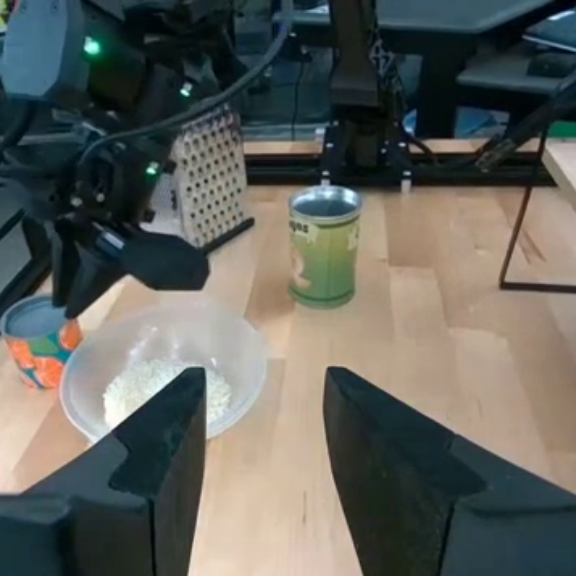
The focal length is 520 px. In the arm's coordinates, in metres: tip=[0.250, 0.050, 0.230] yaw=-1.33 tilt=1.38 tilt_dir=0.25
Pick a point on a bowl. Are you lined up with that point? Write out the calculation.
Bowl: at (197, 333)
Where the gripper would land, going straight down: below the image
Offset right in the image ≈ -0.040 m
Offset up in the image ≈ 0.291 m
Image right, in the arm's axes = (cos(yaw), sin(yaw)) = (cos(-1.33), sin(-1.33)) = (0.238, -0.971)
Image up, in the arm's axes = (-sin(yaw), cos(yaw)) = (0.971, 0.238)
Move = offset right · image right + offset up · image up = -0.040 · (0.238, -0.971) + 0.291 · (0.971, 0.238) = (0.273, 0.108) m
New position = tip + move = (0.250, 0.050) + (0.273, 0.108) = (0.523, 0.158) m
Distance to move = √(0.273² + 0.108²) = 0.294 m
Lined up (within 0.02 m)? 0.294 ≥ 0.02, so no
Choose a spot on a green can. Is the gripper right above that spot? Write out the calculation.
Green can: at (323, 204)
Where the gripper would land, going straight down: below the image
Offset right in the image ≈ 0.085 m
Offset up in the image ≈ 0.388 m
Image right, in the arm's axes = (cos(yaw), sin(yaw)) = (cos(-1.33), sin(-1.33)) = (0.238, -0.971)
Image up, in the arm's axes = (-sin(yaw), cos(yaw)) = (0.971, 0.238)
Move = offset right · image right + offset up · image up = 0.085 · (0.238, -0.971) + 0.388 · (0.971, 0.238) = (0.397, 0.010) m
New position = tip + move = (0.250, 0.050) + (0.397, 0.010) = (0.647, 0.060) m
Distance to move = √(0.397² + 0.010²) = 0.397 m
Lined up (within 0.02 m)? 0.397 ≥ 0.02, so no
